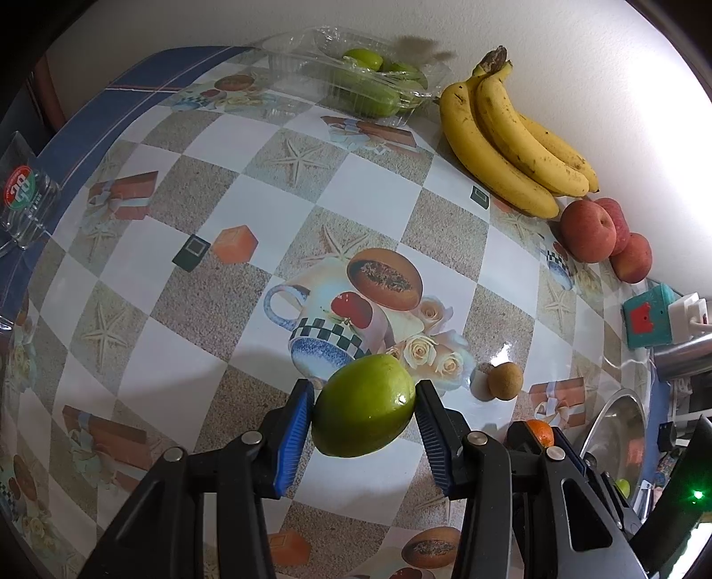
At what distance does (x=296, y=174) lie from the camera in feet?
0.610

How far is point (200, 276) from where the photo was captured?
15.5 cm

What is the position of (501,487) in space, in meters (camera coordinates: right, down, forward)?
(0.036, 0.044, 0.052)

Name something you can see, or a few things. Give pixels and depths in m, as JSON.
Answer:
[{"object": "green fruit", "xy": [363, 412], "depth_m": 0.099}, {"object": "tabletop", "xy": [178, 312], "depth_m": 0.146}]

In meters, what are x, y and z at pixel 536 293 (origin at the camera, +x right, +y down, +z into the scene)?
(0.157, -0.018, 0.209)

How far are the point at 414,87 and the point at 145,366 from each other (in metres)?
0.321

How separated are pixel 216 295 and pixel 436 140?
25.5 centimetres

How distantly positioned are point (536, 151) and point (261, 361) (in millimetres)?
288

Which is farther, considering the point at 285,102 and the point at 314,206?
the point at 285,102

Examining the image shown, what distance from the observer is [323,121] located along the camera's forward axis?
0.209 meters

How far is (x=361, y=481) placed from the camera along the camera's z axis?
0.146 metres

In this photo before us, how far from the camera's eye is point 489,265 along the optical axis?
0.202m

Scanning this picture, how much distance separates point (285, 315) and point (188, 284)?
70mm

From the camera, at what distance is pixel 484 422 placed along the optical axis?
0.565ft

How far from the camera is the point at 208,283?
15.5 centimetres

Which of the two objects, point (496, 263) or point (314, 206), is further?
point (496, 263)

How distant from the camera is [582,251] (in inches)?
8.80
